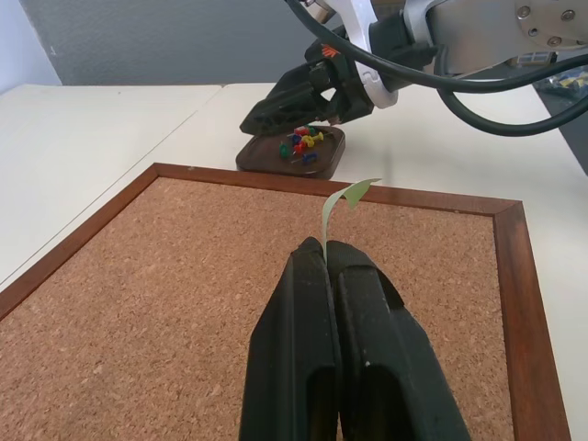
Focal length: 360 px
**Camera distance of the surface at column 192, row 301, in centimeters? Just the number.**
20.0

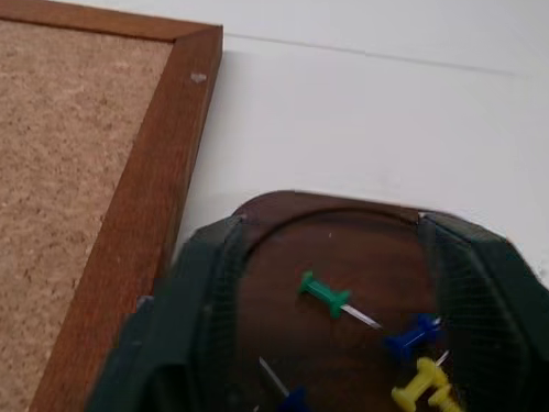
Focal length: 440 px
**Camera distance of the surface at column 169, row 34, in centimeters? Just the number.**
19.4

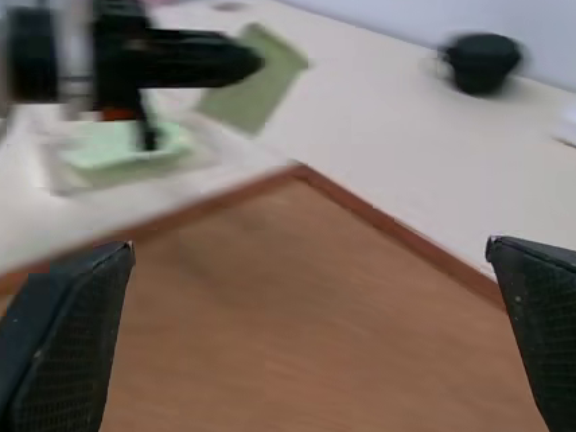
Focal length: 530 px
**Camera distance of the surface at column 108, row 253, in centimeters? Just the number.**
9.0

